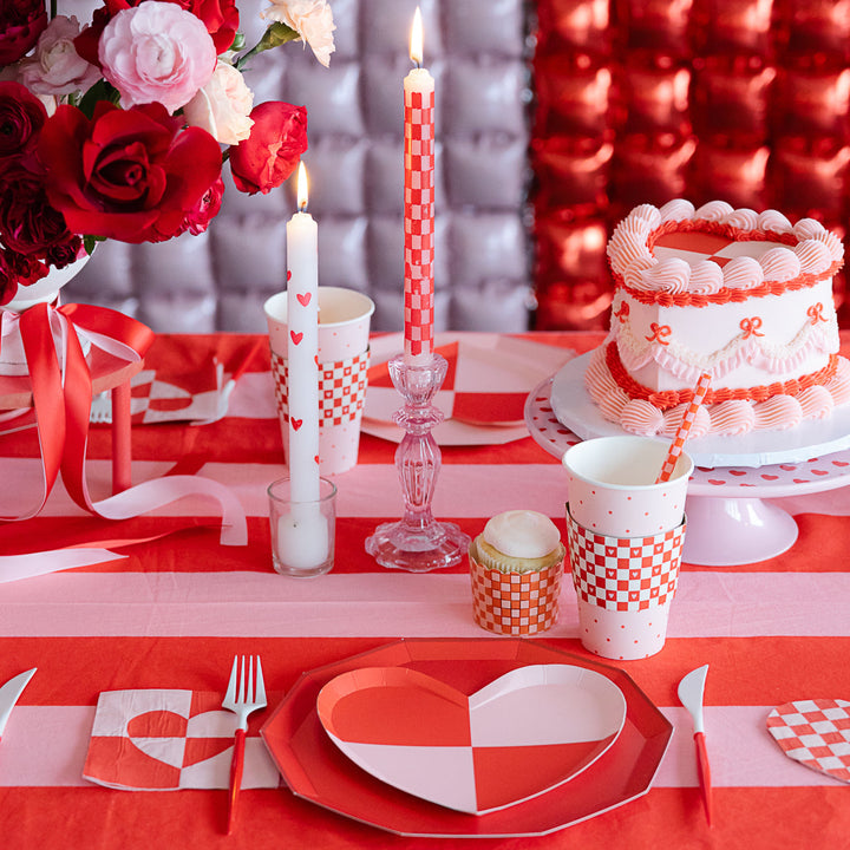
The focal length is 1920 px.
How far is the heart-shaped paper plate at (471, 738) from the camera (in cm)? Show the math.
Edge pixels: (317, 717), (627, 713)
Physical span ≈ 21.3 cm
Apparent span = √((627 - 317)² + (717 - 713)²) = 310 px
Depth = focal length × physical span / apparent span = 1920 × 21.3 / 310 = 131.9 cm
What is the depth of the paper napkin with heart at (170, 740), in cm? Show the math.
Edge pixels: (83, 774), (279, 774)
Physical span ≈ 13.4 cm
Apparent span = 279 - 83 = 196 px
Depth = focal length × physical span / apparent span = 1920 × 13.4 / 196 = 131.3 cm
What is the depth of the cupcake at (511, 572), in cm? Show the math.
Edge pixels: (516, 510), (516, 635)
Physical span ≈ 9.3 cm
Apparent span = 635 - 510 = 125 px
Depth = focal length × physical span / apparent span = 1920 × 9.3 / 125 = 142.8 cm
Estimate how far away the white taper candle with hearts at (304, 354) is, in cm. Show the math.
Edge pixels: (302, 162), (304, 503)
Physical span ≈ 26.5 cm
Apparent span = √((304 - 302)² + (503 - 162)²) = 341 px
Depth = focal length × physical span / apparent span = 1920 × 26.5 / 341 = 149.2 cm
